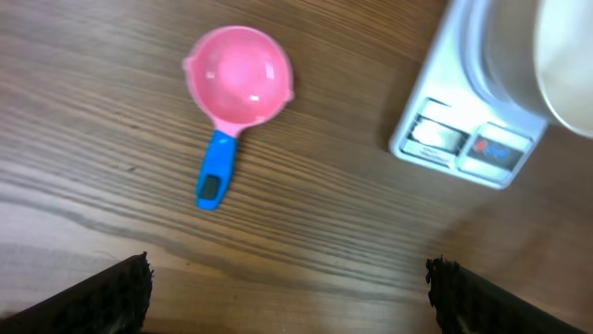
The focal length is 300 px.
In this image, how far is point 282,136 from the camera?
0.278 metres

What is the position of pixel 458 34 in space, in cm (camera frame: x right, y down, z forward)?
(13.8, -11.4, 25.6)

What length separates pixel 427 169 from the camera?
32.0 cm

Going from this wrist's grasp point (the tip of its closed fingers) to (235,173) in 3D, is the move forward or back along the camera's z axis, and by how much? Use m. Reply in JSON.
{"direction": "forward", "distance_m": 0.185}

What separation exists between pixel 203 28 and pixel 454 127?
241 millimetres

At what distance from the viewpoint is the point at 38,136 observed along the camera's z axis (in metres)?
0.239

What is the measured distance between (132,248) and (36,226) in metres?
0.079

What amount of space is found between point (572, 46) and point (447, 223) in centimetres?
20.3

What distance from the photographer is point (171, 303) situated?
31.2 cm

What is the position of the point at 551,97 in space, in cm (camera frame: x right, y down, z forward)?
(22.6, -6.2, 26.4)

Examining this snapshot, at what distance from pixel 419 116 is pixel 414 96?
0.018 meters

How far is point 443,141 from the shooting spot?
0.290 metres

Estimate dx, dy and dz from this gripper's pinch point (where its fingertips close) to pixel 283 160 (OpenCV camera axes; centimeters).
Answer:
(-1.2, -4.0, 19.0)

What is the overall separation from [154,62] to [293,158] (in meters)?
0.142

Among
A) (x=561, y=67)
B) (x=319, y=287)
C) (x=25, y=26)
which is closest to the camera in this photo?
(x=25, y=26)

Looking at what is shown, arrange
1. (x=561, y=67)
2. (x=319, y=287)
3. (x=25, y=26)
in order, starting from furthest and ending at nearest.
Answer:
(x=319, y=287) > (x=561, y=67) > (x=25, y=26)

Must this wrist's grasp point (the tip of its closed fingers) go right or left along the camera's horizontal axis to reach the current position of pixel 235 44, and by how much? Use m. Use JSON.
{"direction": "left", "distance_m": 0.045}

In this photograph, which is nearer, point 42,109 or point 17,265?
point 42,109

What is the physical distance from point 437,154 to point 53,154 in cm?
34.4

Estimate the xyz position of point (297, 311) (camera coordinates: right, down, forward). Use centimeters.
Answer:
(0.1, 16.6, 34.7)

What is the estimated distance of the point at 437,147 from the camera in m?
0.292

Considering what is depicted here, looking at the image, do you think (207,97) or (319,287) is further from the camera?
(319,287)

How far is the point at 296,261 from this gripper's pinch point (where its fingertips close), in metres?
0.238

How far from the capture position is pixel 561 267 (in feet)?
1.352

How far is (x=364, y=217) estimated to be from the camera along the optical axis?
324 mm

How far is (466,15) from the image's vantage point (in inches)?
9.74

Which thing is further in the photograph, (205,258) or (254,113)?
(205,258)
